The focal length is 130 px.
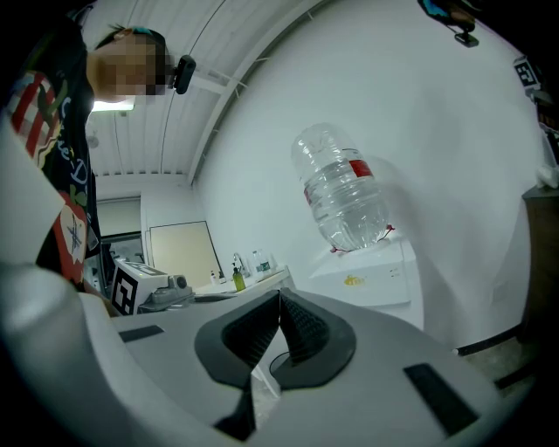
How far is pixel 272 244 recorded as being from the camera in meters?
0.984

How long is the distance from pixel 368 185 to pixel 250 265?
1.098m

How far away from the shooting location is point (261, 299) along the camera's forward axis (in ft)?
0.289

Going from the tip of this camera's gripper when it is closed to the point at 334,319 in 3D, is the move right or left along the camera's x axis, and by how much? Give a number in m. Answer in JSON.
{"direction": "right", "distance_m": 0.036}

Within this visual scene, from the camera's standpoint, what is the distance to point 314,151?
0.395m

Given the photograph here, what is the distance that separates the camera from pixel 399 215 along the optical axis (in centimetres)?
44.5

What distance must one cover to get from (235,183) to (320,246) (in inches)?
40.47

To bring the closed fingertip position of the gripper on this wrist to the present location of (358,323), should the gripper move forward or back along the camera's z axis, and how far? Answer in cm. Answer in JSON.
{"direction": "back", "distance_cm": 5.4}

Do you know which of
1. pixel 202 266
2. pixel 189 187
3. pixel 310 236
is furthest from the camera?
pixel 189 187

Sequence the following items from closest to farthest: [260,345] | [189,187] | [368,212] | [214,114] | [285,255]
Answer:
1. [260,345]
2. [368,212]
3. [285,255]
4. [214,114]
5. [189,187]

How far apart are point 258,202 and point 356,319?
3.416ft

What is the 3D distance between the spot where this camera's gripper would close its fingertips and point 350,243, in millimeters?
339

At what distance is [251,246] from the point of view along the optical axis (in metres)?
1.179

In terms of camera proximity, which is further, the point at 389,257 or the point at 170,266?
the point at 170,266

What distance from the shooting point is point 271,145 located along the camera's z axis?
35.73 inches

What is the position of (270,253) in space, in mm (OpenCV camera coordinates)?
(-80, 238, 1014)

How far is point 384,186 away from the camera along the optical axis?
476 millimetres

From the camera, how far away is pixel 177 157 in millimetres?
1747

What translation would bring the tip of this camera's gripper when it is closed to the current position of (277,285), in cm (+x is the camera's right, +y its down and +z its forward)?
(-1.4, 35.8, 72.3)

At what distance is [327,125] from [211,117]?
5.468 feet

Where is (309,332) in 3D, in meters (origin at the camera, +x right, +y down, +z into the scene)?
(0.018, 0.067, 0.066)

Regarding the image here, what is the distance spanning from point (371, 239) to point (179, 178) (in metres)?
2.929

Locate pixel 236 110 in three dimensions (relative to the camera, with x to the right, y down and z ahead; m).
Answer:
(-0.512, -1.308, 1.211)

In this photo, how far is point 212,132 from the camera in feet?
5.071

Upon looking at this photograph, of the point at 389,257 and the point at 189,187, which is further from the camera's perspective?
the point at 189,187

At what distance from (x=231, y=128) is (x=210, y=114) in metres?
0.523

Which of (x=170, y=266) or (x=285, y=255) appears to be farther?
(x=170, y=266)
